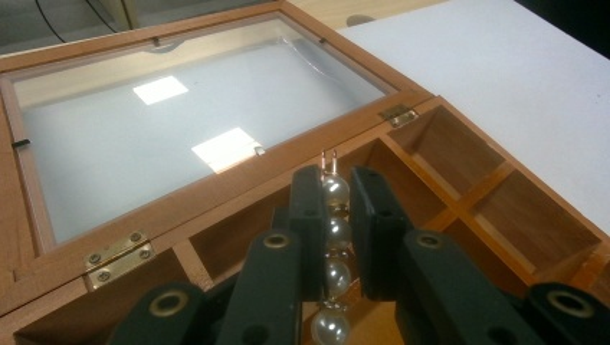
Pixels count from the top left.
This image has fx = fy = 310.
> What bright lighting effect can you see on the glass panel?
Bright white reflections of lights
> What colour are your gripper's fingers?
Black or dark grey
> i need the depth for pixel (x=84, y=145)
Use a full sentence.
Pixel (x=84, y=145) has a depth from the camera of 0.207 m.
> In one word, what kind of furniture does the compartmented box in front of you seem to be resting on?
Table
